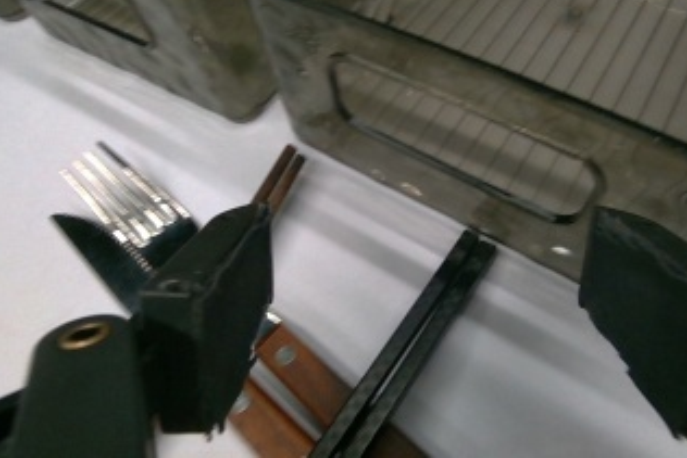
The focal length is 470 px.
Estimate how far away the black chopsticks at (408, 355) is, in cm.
14.2
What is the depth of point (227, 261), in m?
0.072
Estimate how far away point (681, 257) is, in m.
0.073
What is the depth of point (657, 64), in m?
0.207
